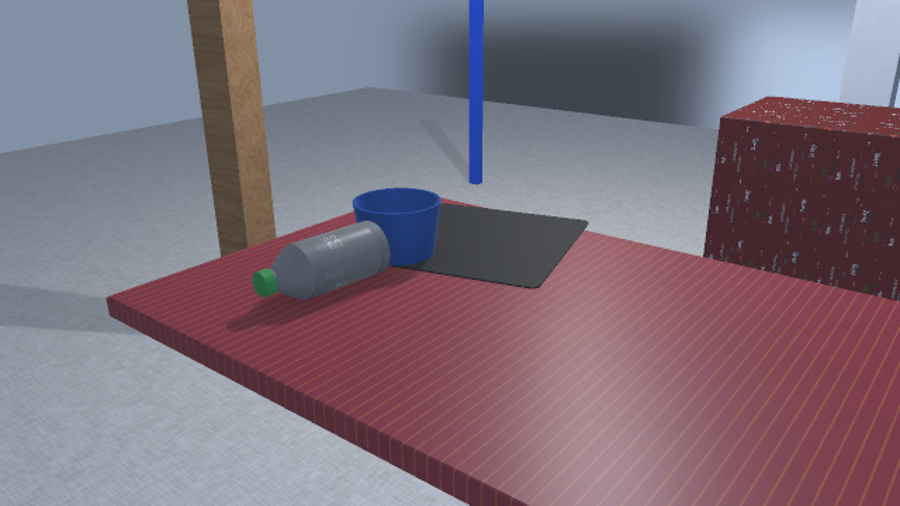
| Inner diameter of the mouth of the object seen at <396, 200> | 11.0 centimetres |
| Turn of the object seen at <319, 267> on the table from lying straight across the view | 46° |
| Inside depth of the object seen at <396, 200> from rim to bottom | 7.1 centimetres |
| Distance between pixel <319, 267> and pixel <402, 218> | 13.7 centimetres |
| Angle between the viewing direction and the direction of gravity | 69° |
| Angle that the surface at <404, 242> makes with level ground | 82° |
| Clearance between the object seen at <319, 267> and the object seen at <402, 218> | 0.8 centimetres |
